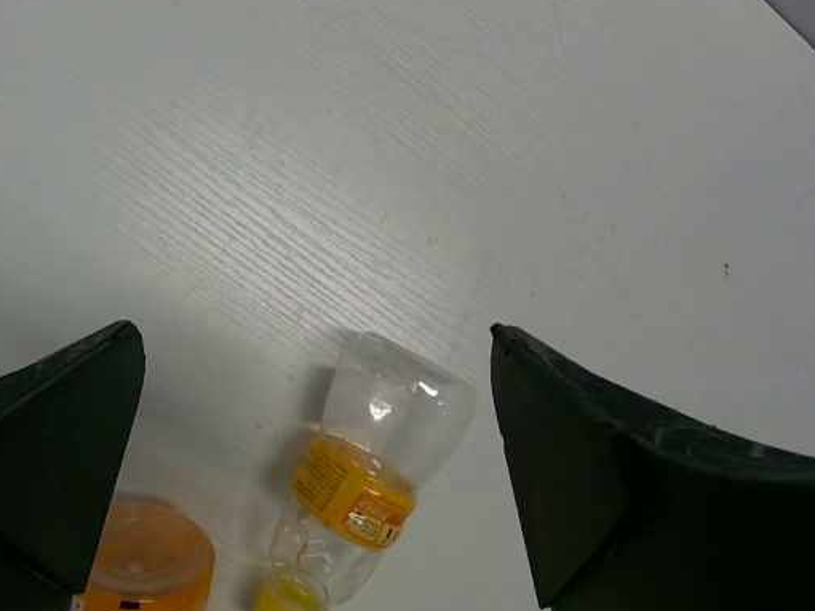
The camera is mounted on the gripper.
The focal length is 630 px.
The width of the orange label at 357,503 is 34 mm.
A ruler laid along the orange label at 357,503 would read about 51 mm.
The camera sees the bottle at 397,413 at a depth of 312 mm.
